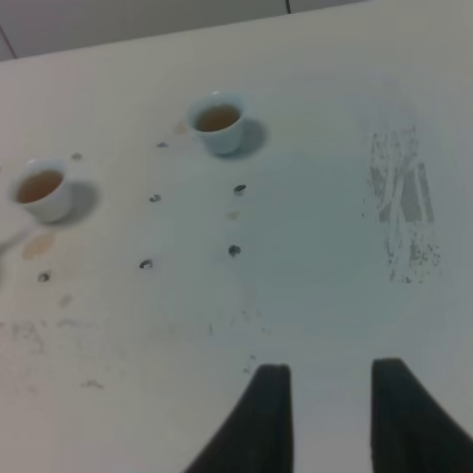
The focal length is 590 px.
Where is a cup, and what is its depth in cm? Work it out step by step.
Location: (215, 118)
Opposite edges: (213, 153), (216, 92)
Size in the image = sqrt((216 - 213)^2 + (153 - 92)^2) = 61 px
Actual size ≈ 5.4 cm
Distance = focal length * actual size / size in the image = 590 * 5.4 / 61 = 52.2 cm
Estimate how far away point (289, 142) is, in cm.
55.2
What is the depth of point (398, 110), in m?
0.55
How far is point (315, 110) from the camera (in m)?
0.58
